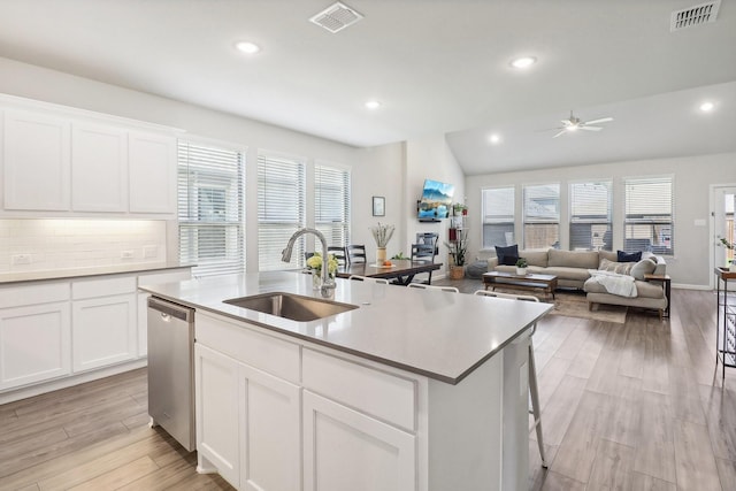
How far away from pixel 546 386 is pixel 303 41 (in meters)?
3.36

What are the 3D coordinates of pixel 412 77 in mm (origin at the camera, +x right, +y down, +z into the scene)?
(409, -1552, 3402)

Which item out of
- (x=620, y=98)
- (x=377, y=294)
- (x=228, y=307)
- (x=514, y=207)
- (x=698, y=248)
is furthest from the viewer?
(x=514, y=207)

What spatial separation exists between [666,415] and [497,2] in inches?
118

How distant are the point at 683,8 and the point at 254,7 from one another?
2.75 metres

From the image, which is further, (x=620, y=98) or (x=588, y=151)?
(x=588, y=151)

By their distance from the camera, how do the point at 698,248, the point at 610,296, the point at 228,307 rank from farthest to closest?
the point at 698,248, the point at 610,296, the point at 228,307

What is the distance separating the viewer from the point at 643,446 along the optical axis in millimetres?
2209

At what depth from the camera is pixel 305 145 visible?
18.1ft

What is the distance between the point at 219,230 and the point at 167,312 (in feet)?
8.17

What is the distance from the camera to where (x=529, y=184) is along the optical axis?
936 cm

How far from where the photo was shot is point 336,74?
10.9 feet

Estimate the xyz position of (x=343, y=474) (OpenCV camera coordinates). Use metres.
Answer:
(-0.09, 0.81, 1.30)

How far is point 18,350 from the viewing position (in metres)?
2.79

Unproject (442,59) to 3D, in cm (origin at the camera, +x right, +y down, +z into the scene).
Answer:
(61, -154, 304)

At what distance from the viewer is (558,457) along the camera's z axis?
2133mm

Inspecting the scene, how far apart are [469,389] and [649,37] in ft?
9.85

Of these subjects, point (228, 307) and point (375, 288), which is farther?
point (375, 288)

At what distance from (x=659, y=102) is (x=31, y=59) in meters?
8.70

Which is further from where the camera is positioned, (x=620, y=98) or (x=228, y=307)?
(x=620, y=98)

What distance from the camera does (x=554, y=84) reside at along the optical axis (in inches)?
140

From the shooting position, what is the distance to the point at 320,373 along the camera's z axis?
4.48ft

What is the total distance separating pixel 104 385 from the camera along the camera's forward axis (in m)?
3.13
